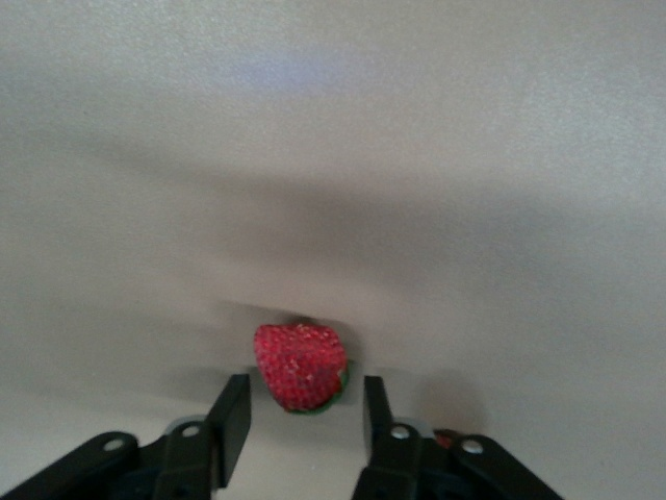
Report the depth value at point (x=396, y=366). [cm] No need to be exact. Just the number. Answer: 17
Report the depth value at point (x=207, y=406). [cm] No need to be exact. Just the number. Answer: 17
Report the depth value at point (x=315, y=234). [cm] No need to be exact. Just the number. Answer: 15
